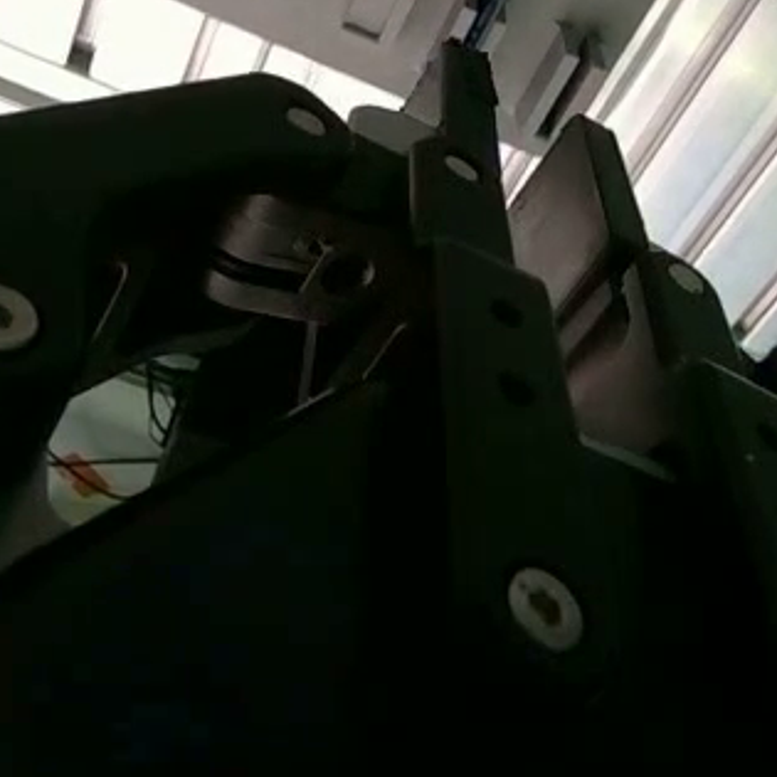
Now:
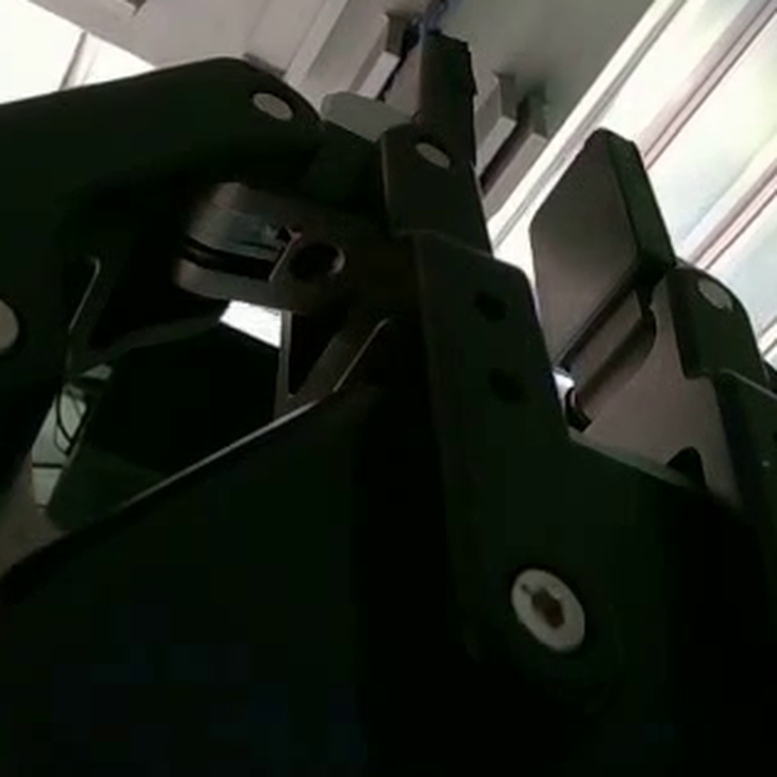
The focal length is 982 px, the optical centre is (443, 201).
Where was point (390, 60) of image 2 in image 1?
[470, 13]
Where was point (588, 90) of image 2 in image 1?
[635, 32]
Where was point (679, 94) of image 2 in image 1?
[716, 28]
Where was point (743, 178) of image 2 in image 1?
out of view
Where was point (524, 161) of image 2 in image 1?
[587, 93]
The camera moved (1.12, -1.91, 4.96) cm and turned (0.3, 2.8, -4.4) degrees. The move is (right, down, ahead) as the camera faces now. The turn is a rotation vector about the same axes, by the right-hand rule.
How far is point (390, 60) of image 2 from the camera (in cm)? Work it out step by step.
Match in image 1: (470, 13)
Lens distortion: small
With the camera's turn undone = (470, 13) rotated by (-0.3, -2.8, 4.4) degrees = (436, 19)
Disparity in x = 436 - 390 = 46 px
Pixels from centre = 436 - 443 = -7 px
Depth = (focal length * move right - pixels from centre * move ahead) / disparity = (982 * 1.12 - (-7) * 4.96) / 46 = (1099.84 - (-34.72)) / 46 = 1134.56 / 46 = 24.7 cm
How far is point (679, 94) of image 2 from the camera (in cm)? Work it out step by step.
Match in image 1: (716, 28)
Lens distortion: small
With the camera's turn undone = (716, 28) rotated by (-0.3, -2.8, 4.4) degrees = (677, 55)
Disparity in y = 55 - 94 = -39 px
Pixels from centre = 55 - 201 = -146 px
Depth = (focal length * move down - pixels from centre * move ahead) / disparity = (982 * (-1.91) - (-146) * 4.96) / (-39) = (-1875.62 - (-724.16)) / (-39) = -1151.46 / (-39) = 29.5 cm
